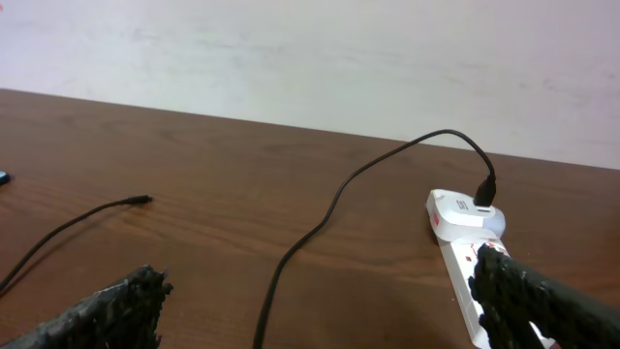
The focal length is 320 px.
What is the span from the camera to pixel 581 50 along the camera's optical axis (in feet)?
1.638

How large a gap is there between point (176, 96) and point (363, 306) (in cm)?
53.9

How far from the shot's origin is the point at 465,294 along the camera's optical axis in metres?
0.287

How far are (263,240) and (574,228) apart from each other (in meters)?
0.407

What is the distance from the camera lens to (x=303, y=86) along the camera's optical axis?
58.1 cm

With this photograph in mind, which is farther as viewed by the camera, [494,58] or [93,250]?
[494,58]

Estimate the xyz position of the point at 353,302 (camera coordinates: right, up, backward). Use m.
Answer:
(0.042, -0.119, -0.288)

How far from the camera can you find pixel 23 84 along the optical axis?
2.191 feet

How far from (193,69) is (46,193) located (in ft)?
1.061

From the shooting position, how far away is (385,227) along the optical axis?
0.383 meters

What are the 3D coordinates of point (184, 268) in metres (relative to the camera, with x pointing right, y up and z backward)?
(-0.120, -0.093, -0.307)

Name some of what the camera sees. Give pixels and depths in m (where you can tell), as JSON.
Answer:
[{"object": "socket", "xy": [465, 281]}, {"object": "charger", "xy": [320, 223], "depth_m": 0.382}]

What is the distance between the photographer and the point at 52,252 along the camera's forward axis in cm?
31.0

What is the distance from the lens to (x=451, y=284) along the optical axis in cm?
31.4

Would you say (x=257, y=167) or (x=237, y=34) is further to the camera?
(x=237, y=34)

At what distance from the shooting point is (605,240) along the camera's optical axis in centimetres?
39.1

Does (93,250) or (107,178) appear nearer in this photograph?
(93,250)

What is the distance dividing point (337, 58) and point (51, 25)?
55.0 centimetres
